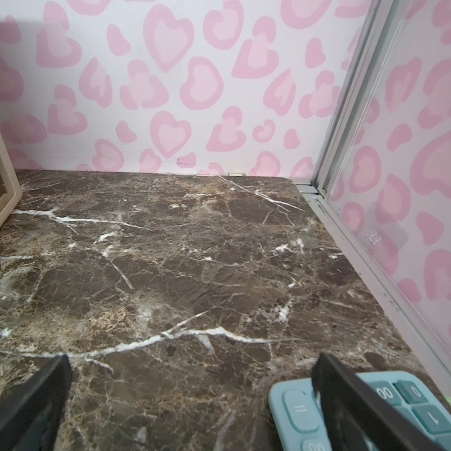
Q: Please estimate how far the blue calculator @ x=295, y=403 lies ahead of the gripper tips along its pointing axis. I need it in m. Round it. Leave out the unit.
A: 0.04
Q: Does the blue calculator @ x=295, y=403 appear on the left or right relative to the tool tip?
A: right
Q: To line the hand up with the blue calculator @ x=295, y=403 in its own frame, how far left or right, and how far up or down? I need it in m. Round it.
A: 0.07 right, then 0.09 down
